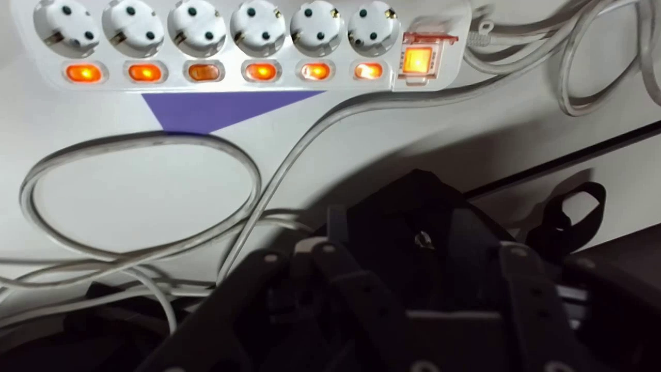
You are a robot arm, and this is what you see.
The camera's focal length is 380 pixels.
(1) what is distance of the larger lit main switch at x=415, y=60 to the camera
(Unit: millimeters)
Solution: 298 millimeters.
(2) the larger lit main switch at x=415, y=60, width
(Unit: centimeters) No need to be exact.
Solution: 2 centimeters.
